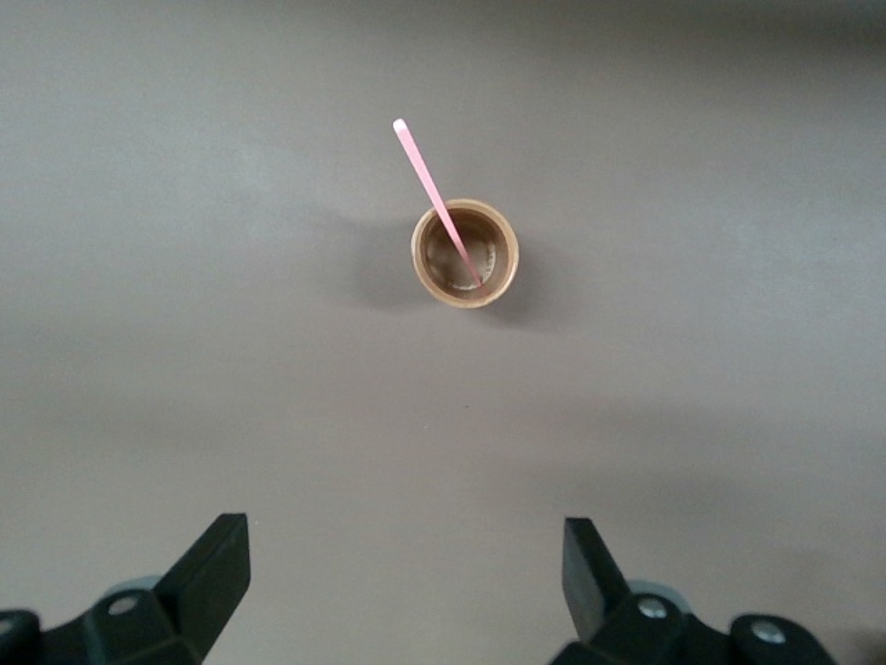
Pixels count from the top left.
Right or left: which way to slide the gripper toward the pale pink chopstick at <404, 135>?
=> Left
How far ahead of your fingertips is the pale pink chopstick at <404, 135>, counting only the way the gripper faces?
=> 178 mm
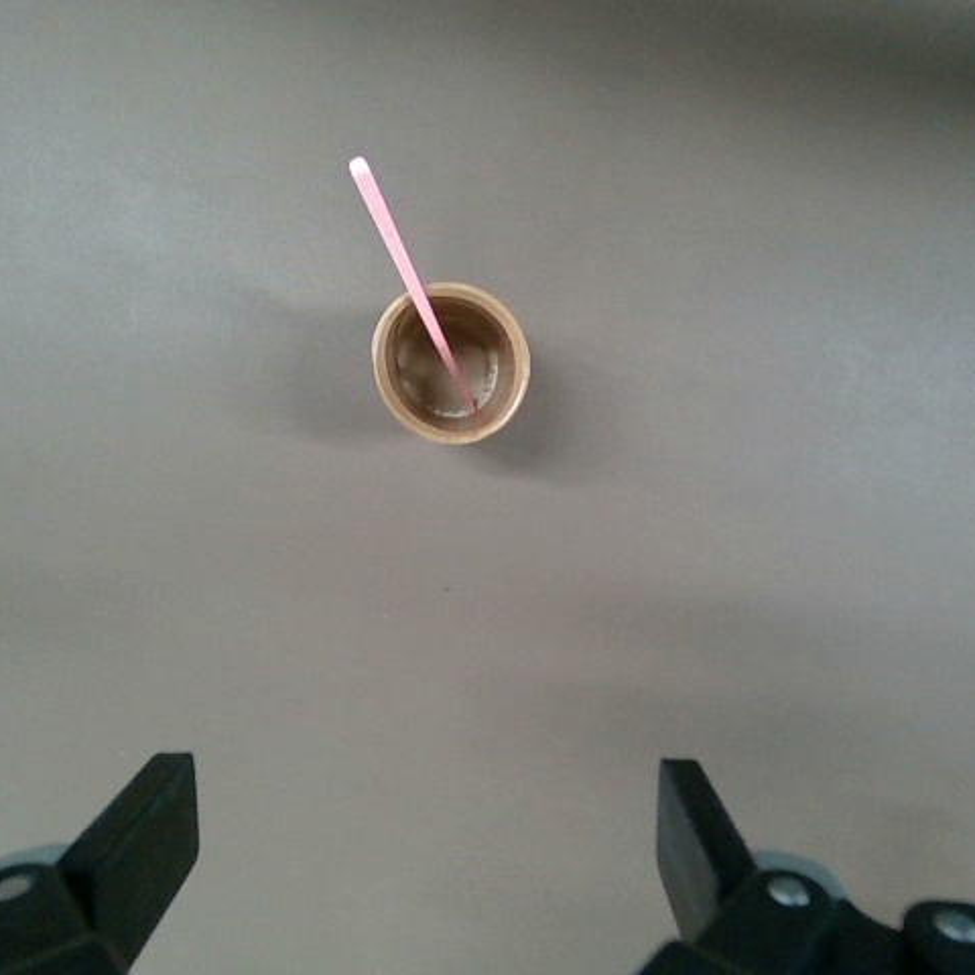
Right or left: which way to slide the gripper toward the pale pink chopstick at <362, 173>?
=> Left
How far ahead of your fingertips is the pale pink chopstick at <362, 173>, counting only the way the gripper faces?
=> 161 mm
